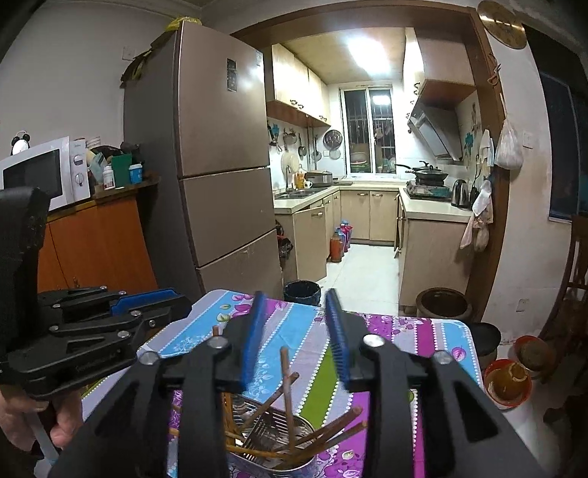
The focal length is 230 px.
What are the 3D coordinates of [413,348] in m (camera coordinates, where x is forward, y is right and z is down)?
(0.413, 0.257, 0.236)

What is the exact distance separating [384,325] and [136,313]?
524mm

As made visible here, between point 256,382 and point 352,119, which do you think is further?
point 352,119

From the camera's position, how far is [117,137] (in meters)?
0.912

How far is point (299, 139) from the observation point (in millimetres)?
2931

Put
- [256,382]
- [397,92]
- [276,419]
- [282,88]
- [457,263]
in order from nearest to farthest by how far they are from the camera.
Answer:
[276,419] → [256,382] → [457,263] → [282,88] → [397,92]

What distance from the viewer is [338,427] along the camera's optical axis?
0.138m

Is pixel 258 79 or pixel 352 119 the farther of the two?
pixel 352 119

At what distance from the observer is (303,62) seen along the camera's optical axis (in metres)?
2.068

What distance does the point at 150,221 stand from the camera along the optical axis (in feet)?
3.131

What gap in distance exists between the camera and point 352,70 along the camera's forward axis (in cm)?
231.1

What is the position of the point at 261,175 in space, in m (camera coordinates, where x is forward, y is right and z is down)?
(1.132, -0.164, -0.320)

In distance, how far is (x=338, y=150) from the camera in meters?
3.154

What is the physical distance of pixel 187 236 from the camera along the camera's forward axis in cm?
82.6

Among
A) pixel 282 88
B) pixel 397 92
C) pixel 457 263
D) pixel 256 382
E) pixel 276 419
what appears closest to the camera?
pixel 276 419

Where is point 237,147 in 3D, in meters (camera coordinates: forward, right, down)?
(0.953, -0.251, -0.405)

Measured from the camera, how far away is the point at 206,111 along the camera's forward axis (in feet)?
2.525

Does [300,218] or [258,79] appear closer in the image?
[258,79]

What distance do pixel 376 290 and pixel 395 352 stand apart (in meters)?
2.056

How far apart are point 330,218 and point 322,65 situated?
1.874m

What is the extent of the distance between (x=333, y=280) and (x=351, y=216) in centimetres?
109.4

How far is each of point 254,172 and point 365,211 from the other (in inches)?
82.76

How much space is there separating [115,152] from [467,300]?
6.682 feet
